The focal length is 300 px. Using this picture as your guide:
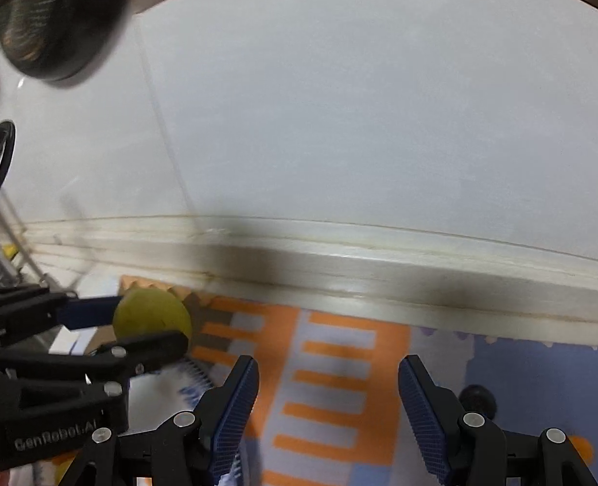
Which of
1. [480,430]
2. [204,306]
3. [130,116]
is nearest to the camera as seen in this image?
[480,430]

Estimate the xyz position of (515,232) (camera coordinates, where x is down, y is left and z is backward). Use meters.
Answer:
(-0.012, -0.153, -0.174)

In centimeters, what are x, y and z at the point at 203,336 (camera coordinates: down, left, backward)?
(7.5, 8.0, -23.0)

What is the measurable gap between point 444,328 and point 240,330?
0.160m

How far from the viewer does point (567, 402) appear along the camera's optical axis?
12.8cm

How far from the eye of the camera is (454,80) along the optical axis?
5.11 inches

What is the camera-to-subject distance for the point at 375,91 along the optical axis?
0.150 meters

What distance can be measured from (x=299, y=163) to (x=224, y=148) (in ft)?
0.185

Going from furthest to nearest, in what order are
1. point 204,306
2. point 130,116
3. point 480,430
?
1. point 204,306
2. point 130,116
3. point 480,430

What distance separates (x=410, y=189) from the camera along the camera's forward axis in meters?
0.185

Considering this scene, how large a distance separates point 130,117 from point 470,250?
28.7 centimetres

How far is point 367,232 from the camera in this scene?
21.7cm

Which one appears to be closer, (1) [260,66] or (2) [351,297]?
(1) [260,66]

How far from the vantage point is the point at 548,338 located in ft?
0.564

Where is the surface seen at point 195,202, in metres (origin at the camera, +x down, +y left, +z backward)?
(-0.037, 0.090, -0.250)

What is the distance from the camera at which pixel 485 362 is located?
173mm

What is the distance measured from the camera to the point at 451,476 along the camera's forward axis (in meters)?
0.052

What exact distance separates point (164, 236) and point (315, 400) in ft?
0.684

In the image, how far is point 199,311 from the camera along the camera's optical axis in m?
0.247

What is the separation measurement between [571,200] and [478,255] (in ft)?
0.279

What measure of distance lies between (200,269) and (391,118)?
218 mm

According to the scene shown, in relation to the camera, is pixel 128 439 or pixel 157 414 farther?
pixel 157 414

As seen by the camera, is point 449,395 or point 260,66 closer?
point 449,395
